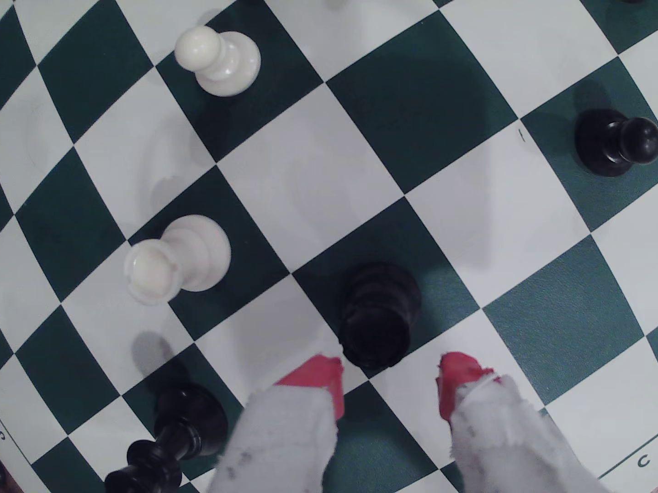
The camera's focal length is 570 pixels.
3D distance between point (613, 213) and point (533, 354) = 4.5 cm
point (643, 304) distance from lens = 13.8 cm
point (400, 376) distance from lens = 15.1 cm
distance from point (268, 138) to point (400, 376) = 7.3 cm
